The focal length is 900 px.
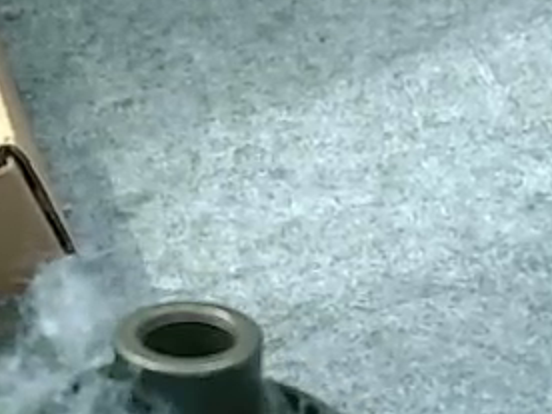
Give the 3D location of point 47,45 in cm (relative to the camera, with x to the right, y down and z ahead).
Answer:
(-7.2, -5.1, 28.3)

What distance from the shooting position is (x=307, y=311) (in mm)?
228

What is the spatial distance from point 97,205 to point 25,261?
0.030 meters

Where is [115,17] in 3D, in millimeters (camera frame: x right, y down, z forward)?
(-51, -61, 287)

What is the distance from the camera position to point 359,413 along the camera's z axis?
213 millimetres

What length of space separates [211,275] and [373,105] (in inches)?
2.76

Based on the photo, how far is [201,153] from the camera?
256 millimetres

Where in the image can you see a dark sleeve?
(237, 377)

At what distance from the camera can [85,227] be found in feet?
0.807

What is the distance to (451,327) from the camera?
0.223 metres

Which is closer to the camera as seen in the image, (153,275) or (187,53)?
(153,275)

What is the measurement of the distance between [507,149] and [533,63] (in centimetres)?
3.2

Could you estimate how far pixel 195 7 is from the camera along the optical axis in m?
0.287

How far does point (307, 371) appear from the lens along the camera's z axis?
219mm

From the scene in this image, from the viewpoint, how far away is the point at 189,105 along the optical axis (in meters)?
0.266

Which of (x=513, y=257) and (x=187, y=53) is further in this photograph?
(x=187, y=53)

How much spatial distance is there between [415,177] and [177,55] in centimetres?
8.4
